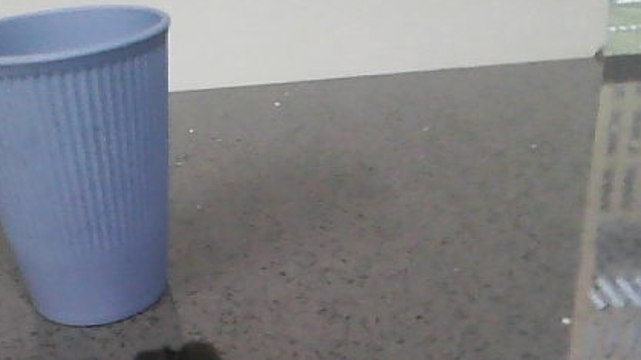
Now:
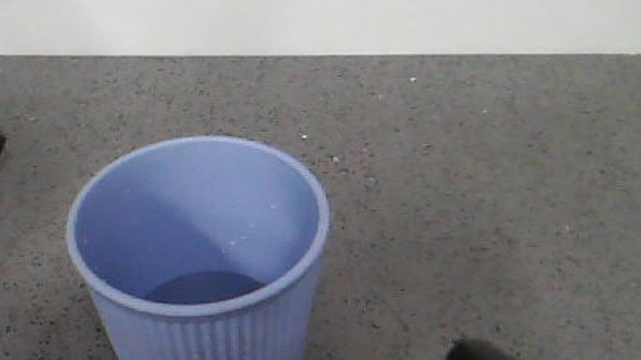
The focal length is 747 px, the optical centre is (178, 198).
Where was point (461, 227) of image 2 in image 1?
[329, 165]
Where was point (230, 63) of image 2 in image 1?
hidden
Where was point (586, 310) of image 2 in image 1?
[438, 198]
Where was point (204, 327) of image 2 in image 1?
[56, 81]
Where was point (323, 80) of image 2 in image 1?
[209, 99]
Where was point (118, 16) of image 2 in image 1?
hidden
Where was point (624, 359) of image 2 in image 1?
[473, 221]
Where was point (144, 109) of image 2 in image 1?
hidden
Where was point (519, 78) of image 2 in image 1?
[377, 83]
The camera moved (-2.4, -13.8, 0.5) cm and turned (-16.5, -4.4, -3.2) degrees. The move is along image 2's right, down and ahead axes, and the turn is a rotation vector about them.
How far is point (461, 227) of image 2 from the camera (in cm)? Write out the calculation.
In image 1: (329, 165)
Lens distortion: small
With the camera's turn undone = (329, 165) rotated by (16.5, 4.4, 3.2) degrees = (408, -51)
Parallax in y = -51 − 227 = -278 px
Pixels from centre = -51 − 198 = -249 px
Depth = (focal length × move down − pixels from centre × move ahead) ÷ parallax = (747 × (-13.8) − (-249) × 0.5) ÷ (-278) = (-10308.6 − (-124.5)) ÷ (-278) = -10184.1 ÷ (-278) = 36.6 cm
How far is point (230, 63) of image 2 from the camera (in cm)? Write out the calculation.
In image 1: hidden, so can't triangulate
Estimated depth ≈ 50.3 cm
